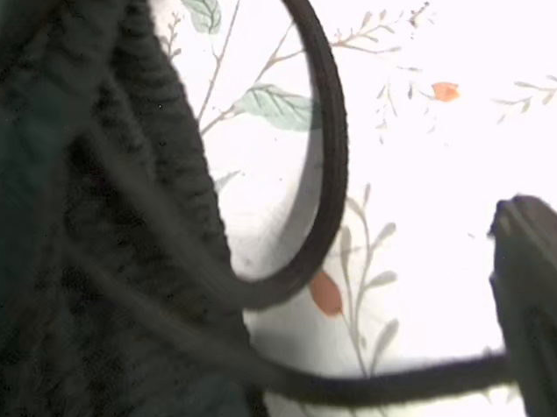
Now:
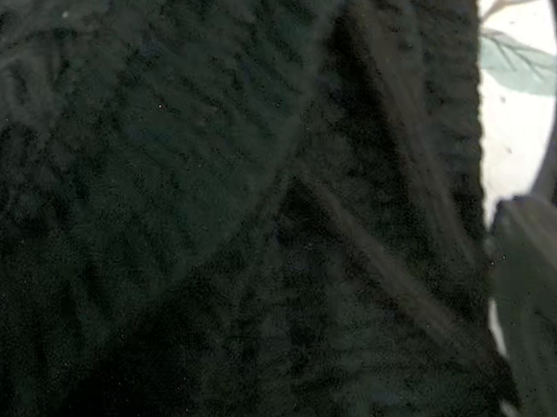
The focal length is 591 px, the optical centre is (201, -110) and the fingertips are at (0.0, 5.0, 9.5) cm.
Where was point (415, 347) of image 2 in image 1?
[182, 363]
